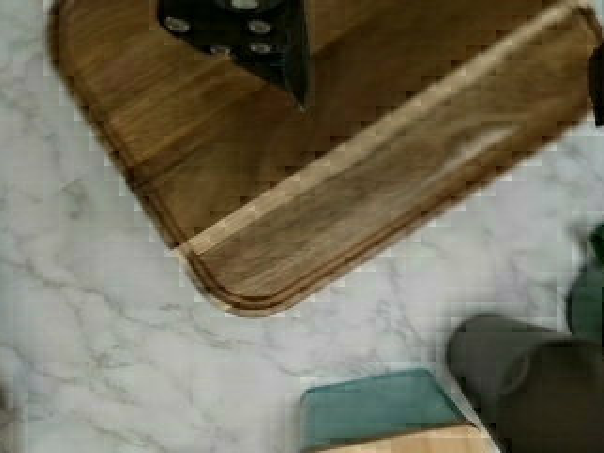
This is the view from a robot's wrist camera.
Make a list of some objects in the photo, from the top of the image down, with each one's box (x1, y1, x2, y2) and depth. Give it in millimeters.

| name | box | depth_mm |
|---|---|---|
| wooden cutting board | [49, 0, 602, 315] | 472 |
| green container | [300, 370, 466, 451] | 409 |

